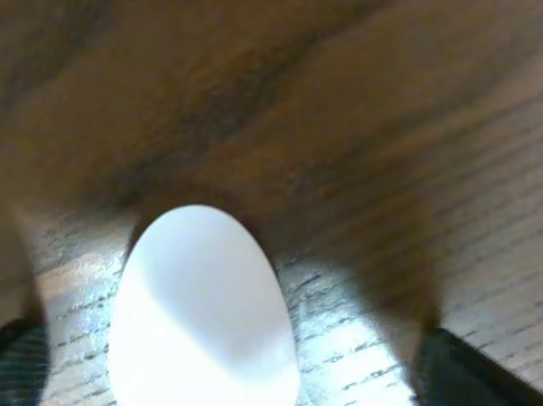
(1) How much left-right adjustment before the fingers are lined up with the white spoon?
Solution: Something like 0.4 cm to the left.
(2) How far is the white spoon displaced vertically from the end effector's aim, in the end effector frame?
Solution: A correction of 0.5 cm up.
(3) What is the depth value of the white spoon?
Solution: Looks like 8.8 cm.
